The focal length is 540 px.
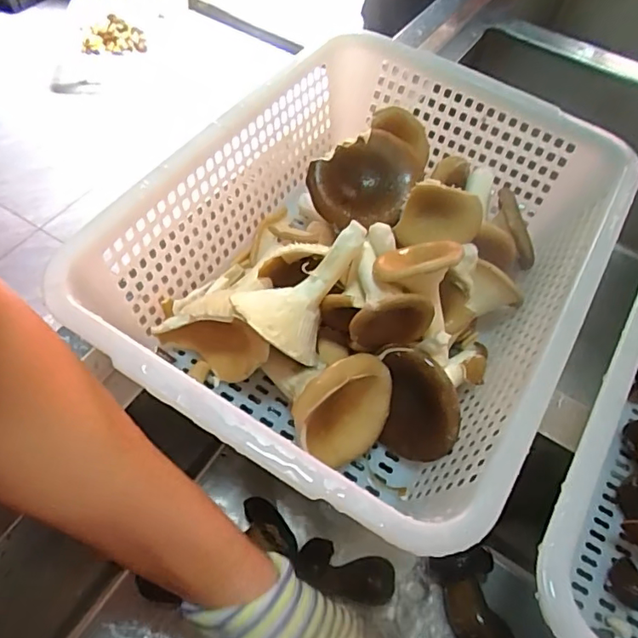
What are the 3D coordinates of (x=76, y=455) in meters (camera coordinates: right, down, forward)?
(-0.130, 0.073, 0.287)

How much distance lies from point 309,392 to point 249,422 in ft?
0.189

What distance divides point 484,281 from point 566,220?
0.112 m

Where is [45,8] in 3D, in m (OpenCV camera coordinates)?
(-1.053, -1.197, 2.083)

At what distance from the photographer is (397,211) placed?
428mm

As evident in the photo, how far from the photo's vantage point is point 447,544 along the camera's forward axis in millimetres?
264

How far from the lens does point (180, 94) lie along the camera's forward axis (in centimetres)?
224.3

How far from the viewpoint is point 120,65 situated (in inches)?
78.42

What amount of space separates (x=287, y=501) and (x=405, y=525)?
38.7 centimetres

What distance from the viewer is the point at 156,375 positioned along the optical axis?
302 mm

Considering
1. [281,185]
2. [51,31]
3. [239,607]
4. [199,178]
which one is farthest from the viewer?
[51,31]

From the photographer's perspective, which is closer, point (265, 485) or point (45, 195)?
point (265, 485)

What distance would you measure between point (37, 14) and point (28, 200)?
1019mm

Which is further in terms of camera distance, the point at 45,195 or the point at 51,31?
the point at 51,31

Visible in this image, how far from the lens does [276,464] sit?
11.12 inches

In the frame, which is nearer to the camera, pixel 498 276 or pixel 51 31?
pixel 498 276

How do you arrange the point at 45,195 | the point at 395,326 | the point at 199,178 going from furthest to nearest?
the point at 45,195 > the point at 199,178 > the point at 395,326

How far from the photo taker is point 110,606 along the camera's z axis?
546mm

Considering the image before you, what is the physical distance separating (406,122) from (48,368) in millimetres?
365

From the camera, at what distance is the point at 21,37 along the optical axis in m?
2.041

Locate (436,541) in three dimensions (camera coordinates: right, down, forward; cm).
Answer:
(5.8, 10.9, 26.4)

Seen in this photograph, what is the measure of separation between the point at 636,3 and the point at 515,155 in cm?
60.6

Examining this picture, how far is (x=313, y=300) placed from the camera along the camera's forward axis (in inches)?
14.93
